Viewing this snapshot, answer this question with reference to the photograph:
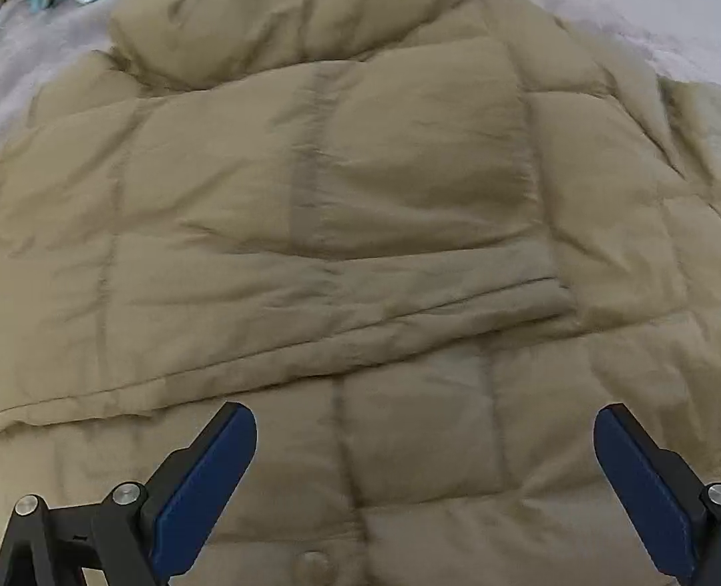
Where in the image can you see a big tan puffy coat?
(352, 206)

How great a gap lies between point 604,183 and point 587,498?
13.8cm

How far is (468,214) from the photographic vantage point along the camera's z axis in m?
0.161

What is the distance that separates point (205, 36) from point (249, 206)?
0.117 metres

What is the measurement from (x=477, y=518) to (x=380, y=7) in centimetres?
23.9

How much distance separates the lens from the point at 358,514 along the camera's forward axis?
133 mm

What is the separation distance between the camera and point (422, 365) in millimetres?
149

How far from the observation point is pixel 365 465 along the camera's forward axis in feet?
0.452

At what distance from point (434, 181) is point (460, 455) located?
10.5 cm

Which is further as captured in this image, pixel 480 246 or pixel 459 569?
pixel 480 246

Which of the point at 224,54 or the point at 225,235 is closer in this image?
the point at 225,235

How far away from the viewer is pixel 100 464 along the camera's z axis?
0.140 metres

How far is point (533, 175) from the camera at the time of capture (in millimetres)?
166

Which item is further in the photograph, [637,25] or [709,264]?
[637,25]

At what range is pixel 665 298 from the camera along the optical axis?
142mm

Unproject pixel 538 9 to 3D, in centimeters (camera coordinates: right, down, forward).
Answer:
(10.3, -17.6, 19.3)

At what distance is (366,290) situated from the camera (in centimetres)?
15.1

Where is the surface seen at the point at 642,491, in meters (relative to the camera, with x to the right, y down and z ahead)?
(0.060, 0.045, 0.067)
